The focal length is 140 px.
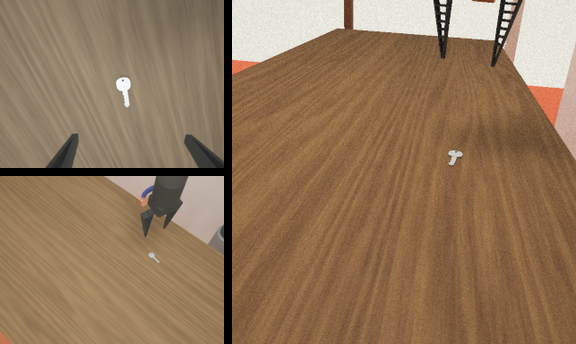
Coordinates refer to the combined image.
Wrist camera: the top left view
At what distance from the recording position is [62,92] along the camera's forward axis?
229 millimetres

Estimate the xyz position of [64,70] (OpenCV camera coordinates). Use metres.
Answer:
(-0.072, -0.020, 0.216)

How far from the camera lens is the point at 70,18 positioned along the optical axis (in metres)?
0.191

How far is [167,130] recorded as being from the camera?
254 millimetres

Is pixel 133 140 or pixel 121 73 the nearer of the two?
pixel 121 73

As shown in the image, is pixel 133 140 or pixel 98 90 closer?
pixel 98 90

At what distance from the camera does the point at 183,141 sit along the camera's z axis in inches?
10.34

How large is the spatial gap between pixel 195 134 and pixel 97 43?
9.05 inches

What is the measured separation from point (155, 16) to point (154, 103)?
129mm

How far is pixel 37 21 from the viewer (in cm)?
19.2

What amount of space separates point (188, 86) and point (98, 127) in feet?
0.532

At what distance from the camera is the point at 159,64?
8.37 inches

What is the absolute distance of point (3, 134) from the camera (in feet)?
0.848

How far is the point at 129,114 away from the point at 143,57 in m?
0.098

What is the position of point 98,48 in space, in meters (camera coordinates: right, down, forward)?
(-0.018, -0.050, 0.204)

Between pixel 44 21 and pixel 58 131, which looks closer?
pixel 44 21

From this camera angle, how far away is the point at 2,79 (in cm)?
22.1
